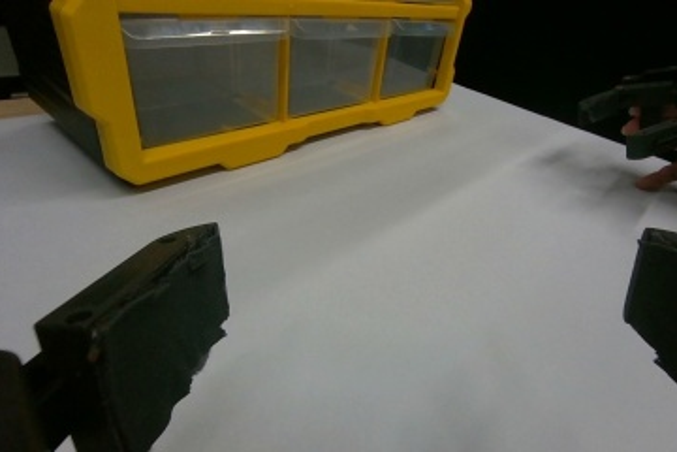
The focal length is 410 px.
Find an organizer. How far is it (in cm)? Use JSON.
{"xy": [209, 81], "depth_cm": 28.4}
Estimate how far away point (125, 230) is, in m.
0.24
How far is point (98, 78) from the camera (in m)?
0.22
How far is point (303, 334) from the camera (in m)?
0.20
